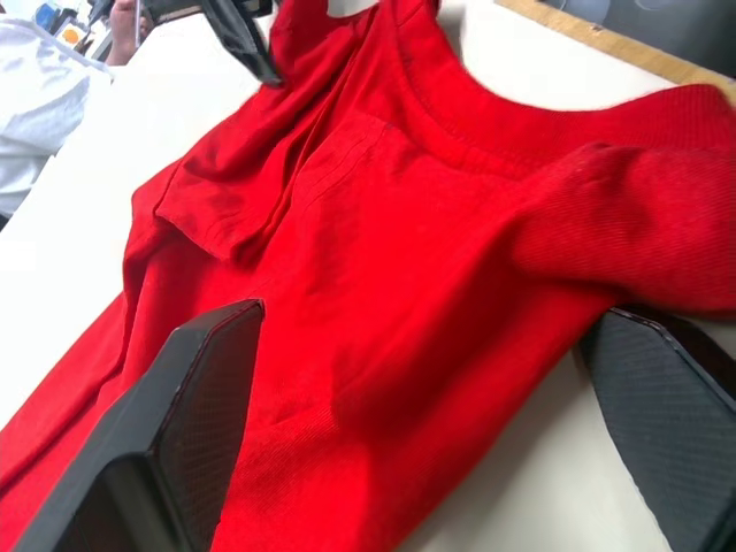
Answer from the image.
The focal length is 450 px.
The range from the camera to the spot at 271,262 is 16.2 cm.
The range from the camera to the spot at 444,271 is 9.4 cm.
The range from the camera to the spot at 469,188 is 11.8 cm.
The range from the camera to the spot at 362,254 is 13.0 cm.
